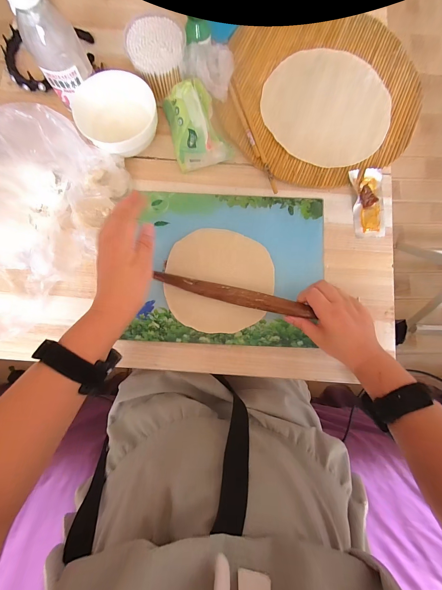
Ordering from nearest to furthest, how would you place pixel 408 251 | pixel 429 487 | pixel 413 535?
pixel 429 487
pixel 413 535
pixel 408 251

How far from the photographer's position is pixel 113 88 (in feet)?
1.370

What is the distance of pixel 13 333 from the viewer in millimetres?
369

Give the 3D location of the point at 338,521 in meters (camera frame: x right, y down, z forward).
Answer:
(0.138, 0.268, 0.302)

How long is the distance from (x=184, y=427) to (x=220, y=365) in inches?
3.93

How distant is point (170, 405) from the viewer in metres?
0.403

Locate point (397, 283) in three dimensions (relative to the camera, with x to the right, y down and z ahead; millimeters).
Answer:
(701, -46, 1014)

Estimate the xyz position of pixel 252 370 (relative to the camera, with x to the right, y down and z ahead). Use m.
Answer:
(0.049, 0.117, 0.399)

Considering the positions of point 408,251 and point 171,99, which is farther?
point 408,251

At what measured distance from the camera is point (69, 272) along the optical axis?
382 mm

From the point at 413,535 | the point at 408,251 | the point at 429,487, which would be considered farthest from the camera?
the point at 408,251

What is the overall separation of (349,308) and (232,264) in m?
0.183

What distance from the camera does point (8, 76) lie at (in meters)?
0.448

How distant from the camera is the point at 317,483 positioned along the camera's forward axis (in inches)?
13.10

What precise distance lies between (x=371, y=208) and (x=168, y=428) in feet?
1.564

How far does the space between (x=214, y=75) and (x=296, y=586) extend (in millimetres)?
619

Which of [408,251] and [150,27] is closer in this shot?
[150,27]

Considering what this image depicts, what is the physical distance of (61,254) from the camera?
0.387m

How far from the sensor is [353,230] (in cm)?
43.0

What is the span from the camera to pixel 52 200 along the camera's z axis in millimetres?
420

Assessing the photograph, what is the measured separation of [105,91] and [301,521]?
63.7cm

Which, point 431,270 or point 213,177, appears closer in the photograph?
point 213,177

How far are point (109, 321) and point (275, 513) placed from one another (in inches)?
10.25
